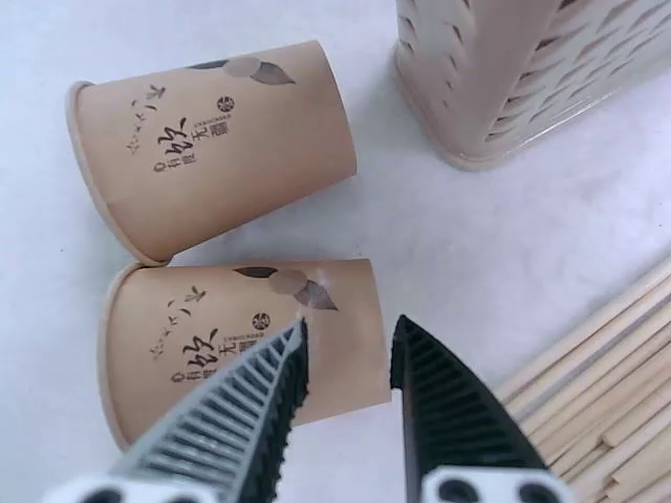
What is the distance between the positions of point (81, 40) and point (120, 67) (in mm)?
29

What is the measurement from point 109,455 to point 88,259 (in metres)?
0.09

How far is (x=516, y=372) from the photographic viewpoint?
0.615ft

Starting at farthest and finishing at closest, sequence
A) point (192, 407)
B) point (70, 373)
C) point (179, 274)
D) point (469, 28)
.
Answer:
point (70, 373)
point (179, 274)
point (469, 28)
point (192, 407)

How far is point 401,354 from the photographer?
122mm

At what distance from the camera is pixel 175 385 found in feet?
0.48

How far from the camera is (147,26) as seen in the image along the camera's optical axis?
0.767 feet

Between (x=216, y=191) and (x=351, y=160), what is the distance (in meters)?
0.05

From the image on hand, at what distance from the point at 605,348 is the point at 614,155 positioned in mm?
77

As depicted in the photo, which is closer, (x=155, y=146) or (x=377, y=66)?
(x=155, y=146)

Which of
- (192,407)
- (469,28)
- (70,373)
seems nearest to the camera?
(192,407)

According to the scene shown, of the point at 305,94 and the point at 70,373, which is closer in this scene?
the point at 305,94

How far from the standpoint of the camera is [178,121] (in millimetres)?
155

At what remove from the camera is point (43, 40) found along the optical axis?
245mm

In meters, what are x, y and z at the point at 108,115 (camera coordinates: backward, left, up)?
(-0.155, 0.074, 0.045)

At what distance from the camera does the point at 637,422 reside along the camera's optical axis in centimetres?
18.1

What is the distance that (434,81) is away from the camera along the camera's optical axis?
172 mm

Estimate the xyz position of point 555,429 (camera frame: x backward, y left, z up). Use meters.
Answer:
(-0.185, -0.085, -0.069)

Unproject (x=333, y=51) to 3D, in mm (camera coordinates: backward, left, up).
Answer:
(-214, 1, 91)

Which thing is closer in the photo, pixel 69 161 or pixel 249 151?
pixel 249 151

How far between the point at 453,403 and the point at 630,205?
138mm

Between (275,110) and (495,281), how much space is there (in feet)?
0.36

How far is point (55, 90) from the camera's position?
0.24 metres
